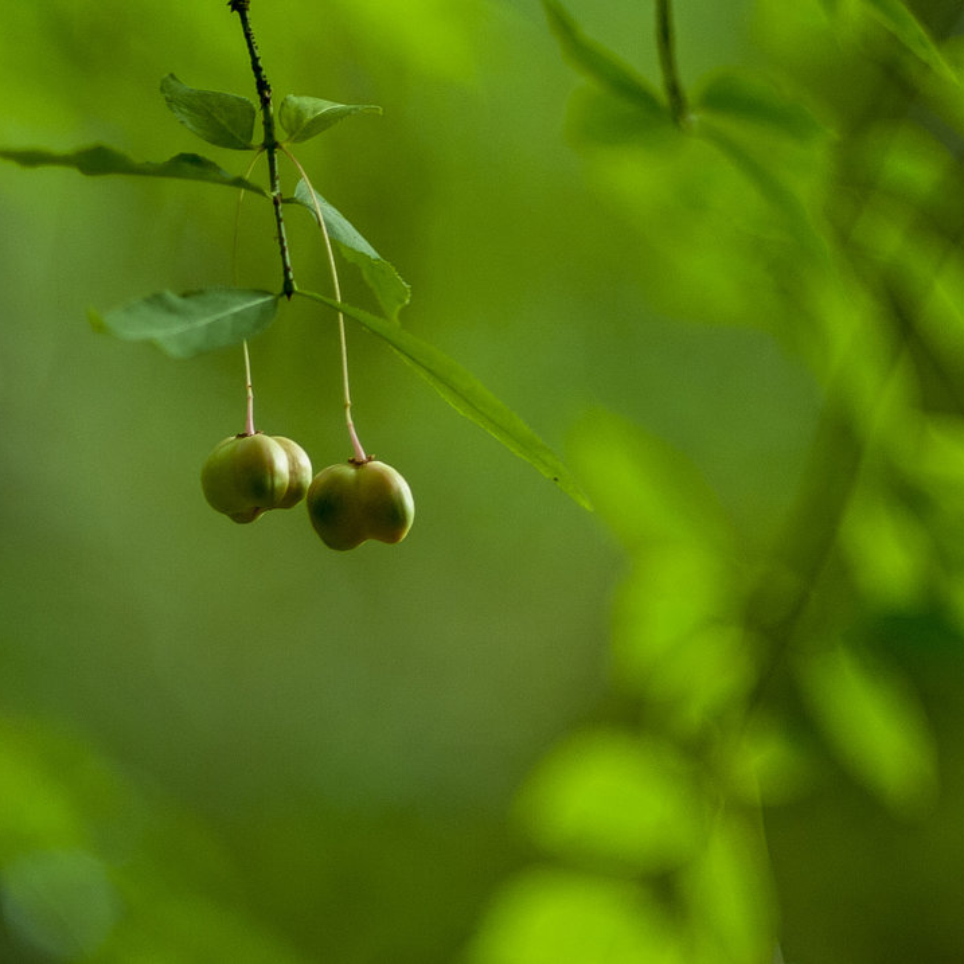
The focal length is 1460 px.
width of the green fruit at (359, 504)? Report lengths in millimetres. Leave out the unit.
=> 13
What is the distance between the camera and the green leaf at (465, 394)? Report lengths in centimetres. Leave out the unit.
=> 14.1
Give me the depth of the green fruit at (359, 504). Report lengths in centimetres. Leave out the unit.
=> 17.5
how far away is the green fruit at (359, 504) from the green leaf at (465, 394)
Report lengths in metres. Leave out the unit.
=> 0.038
